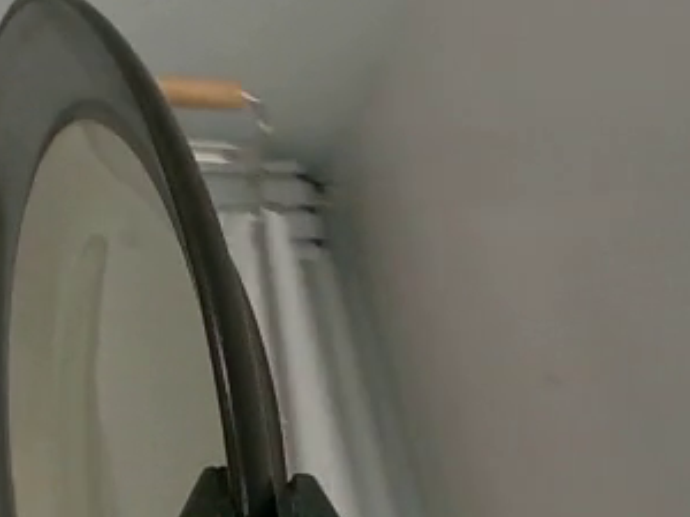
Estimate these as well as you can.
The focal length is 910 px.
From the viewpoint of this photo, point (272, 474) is 116 millimeters away.
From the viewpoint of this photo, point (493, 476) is 518 millimeters away.
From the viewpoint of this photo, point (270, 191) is 652 millimeters away.
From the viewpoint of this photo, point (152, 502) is 173 millimeters away.
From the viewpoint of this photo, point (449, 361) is 561 millimeters away.
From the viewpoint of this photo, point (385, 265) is 640 millimeters away.
